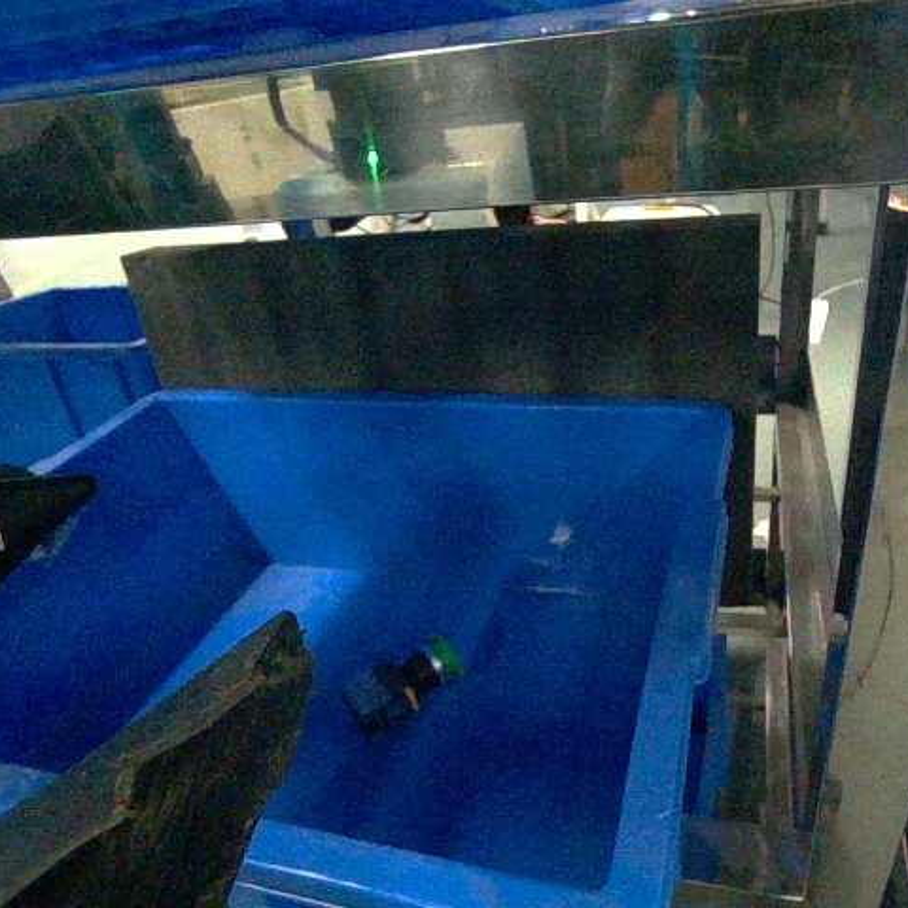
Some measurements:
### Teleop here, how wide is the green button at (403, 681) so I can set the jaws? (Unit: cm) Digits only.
3.8

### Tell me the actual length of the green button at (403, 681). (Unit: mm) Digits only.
73

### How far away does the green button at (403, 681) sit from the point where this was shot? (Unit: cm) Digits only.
50.2

